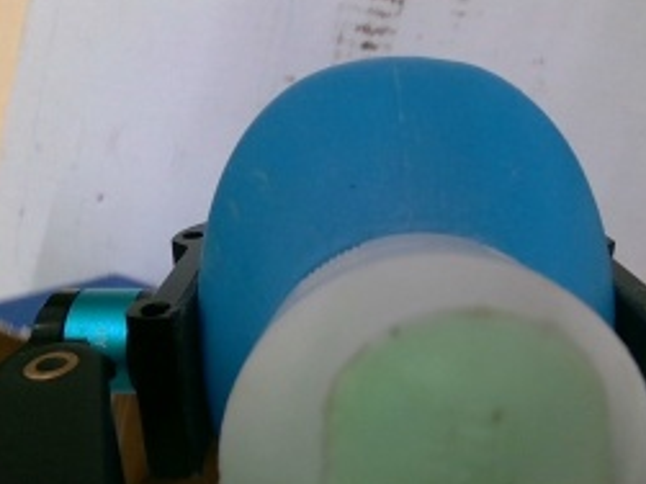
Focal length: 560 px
i need the depth for the spot at (240, 6) Approximately 0.405 m.
Tell me the distance from the viewpoint to the white sheet at (217, 83). Around 0.413 m.
Estimate how far from the lens the spot at (449, 408) is. 0.056 m from the camera.
Is the spot at (217, 9) less than 1 m out from the lens? Yes or no? Yes.
Give me the depth of the white cap at (436, 392). That's 0.056 m.
What distance separates the white sheet at (217, 83) from the bottle at (410, 227)? Estimated: 0.365 m.
